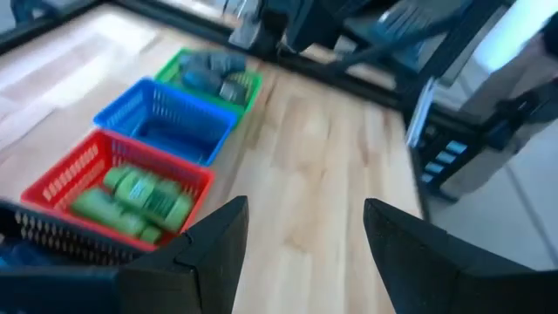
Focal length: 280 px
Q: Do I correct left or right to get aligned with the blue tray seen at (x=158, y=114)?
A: left
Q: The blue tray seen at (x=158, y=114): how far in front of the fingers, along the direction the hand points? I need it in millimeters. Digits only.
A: 343
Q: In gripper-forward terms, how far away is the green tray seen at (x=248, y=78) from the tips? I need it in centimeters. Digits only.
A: 43.6
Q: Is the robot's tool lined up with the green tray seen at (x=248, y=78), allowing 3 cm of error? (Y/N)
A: N
